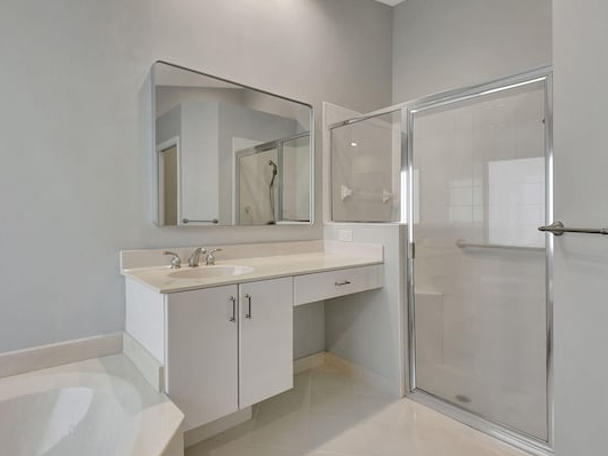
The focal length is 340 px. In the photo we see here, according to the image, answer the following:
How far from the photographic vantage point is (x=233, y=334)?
57.4 inches

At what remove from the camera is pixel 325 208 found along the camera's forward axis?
257 centimetres

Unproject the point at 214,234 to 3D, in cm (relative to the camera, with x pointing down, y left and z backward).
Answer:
(4, 55, -200)

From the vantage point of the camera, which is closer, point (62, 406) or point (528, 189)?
point (62, 406)

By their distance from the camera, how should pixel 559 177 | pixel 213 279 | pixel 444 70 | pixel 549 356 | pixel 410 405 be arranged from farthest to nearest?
pixel 444 70, pixel 410 405, pixel 549 356, pixel 213 279, pixel 559 177

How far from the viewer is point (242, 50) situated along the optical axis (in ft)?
6.95

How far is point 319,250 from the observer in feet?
8.26

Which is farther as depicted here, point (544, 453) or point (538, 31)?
point (538, 31)

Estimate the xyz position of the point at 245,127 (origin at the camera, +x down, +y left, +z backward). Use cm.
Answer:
(-64, 38, -211)

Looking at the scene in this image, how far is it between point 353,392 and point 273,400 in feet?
1.71

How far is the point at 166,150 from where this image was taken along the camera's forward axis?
176 cm

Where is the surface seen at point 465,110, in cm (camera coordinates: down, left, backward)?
(-68, -93, -203)

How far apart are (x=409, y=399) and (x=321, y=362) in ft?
2.24

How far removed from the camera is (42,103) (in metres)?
1.44

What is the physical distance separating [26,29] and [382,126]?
2.05 m

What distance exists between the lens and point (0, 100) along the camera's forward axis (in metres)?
1.35

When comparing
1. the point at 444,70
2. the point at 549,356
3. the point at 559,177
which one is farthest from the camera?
the point at 444,70

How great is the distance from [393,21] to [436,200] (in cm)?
188

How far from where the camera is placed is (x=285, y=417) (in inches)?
74.6

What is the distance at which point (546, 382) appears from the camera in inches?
67.8

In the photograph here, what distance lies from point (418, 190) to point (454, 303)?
28.3 inches

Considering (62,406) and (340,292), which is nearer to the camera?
(62,406)

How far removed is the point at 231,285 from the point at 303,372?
133cm
